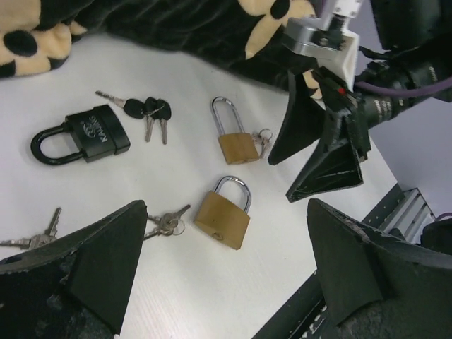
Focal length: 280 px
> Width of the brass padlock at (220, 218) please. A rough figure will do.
7 centimeters
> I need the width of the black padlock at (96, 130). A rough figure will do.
5 centimeters
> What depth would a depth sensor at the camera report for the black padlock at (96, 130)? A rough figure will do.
29 centimeters
